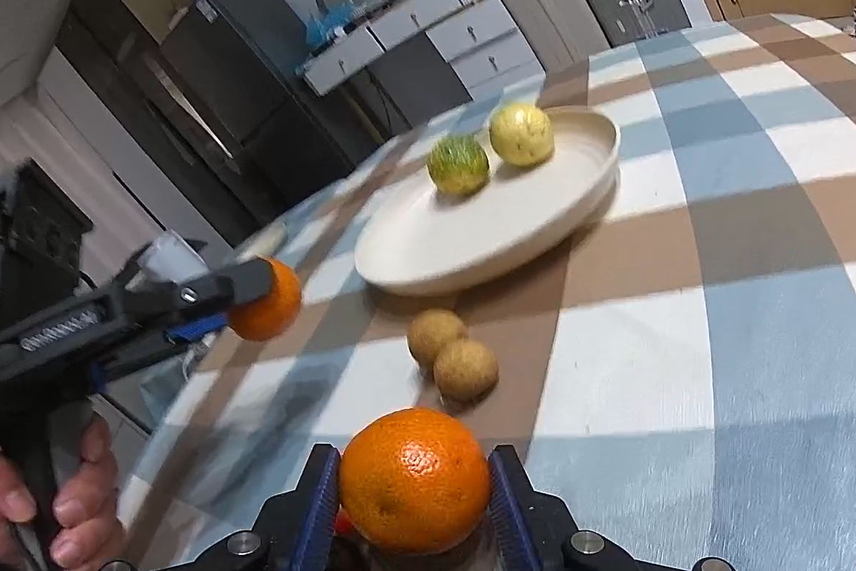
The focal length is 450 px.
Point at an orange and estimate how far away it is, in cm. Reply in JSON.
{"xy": [414, 475], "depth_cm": 10.4}
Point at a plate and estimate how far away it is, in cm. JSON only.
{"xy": [426, 242], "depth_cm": 31.4}
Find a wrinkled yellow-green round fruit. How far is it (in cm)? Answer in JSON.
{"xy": [519, 127], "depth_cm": 28.0}
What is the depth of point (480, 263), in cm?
21.2
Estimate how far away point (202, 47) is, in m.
1.824
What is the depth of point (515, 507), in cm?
8.8
